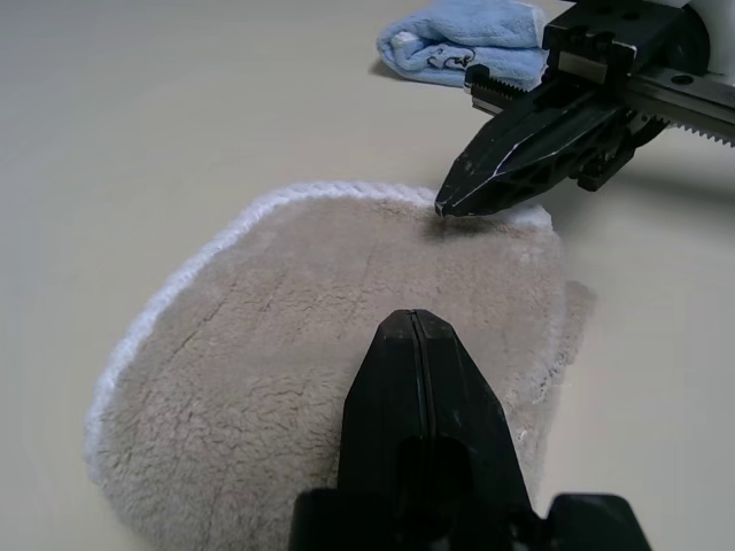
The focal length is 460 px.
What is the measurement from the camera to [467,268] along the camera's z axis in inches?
7.36

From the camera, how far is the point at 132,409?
0.460 ft

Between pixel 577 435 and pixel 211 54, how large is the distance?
498 millimetres

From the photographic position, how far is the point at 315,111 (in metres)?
0.377

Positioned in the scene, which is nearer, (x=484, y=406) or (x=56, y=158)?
(x=484, y=406)

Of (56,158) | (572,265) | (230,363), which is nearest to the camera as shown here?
(230,363)

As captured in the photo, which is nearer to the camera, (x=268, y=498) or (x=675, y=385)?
(x=268, y=498)

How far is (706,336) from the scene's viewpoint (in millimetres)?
206

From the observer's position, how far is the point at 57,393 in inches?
7.62

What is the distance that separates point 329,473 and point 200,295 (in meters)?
0.082

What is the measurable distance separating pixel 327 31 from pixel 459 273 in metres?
0.455

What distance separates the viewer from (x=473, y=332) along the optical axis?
16.8 cm

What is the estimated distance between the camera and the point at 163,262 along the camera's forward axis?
250mm

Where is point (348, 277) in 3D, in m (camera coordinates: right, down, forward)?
(-0.007, -0.003, 0.191)

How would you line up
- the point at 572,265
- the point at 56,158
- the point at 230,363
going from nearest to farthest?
the point at 230,363, the point at 572,265, the point at 56,158

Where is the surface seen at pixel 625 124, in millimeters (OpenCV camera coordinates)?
(98, -60, 168)

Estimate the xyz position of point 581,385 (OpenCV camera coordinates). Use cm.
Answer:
(9.1, 4.2, 19.0)

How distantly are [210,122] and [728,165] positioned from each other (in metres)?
0.384

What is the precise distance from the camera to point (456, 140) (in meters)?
0.337

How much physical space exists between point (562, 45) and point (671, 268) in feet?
0.462

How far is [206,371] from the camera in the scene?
14.9cm

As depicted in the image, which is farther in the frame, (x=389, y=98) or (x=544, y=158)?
(x=389, y=98)

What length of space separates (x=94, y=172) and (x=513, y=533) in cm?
34.6
